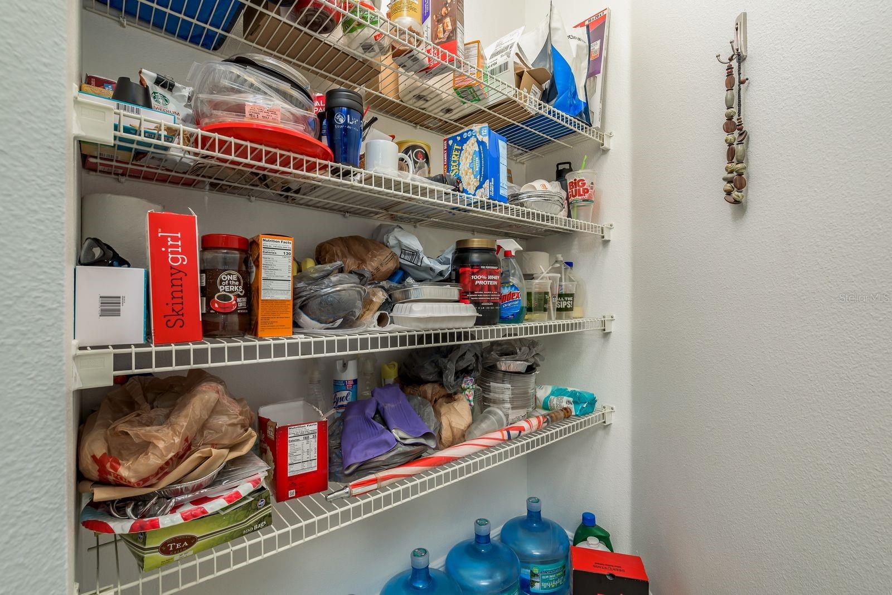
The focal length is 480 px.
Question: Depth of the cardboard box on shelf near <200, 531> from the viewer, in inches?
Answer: 33 in

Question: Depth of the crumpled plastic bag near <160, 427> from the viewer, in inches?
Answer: 33 in

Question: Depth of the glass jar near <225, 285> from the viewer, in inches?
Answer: 36 in

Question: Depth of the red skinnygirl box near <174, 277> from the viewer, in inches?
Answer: 33 in

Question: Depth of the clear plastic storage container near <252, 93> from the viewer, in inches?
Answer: 37 in

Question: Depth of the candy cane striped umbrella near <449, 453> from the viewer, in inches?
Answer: 49 in

